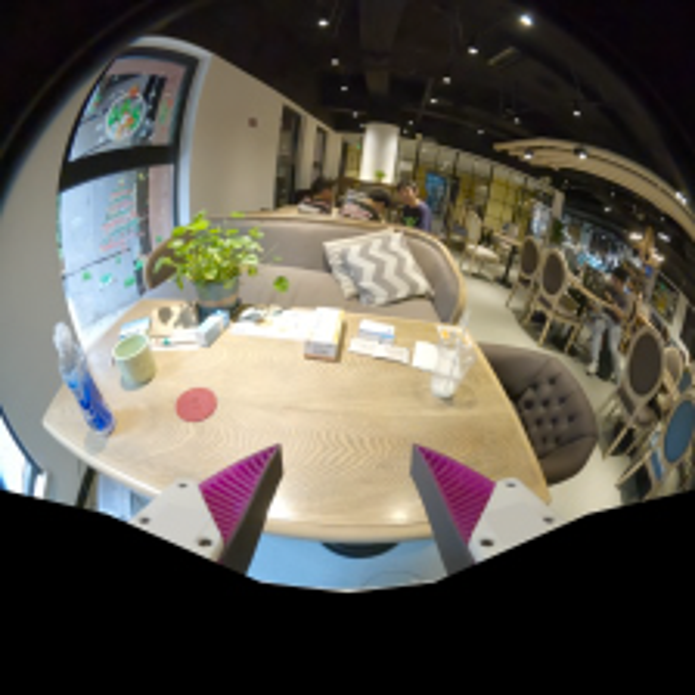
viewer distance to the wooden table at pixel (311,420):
45.2 centimeters
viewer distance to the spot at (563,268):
174.0 centimeters
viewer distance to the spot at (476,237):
336.6 centimeters
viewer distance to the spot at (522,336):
225.0 centimeters
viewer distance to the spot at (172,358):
52.9 centimeters
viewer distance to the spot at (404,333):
69.5 centimeters
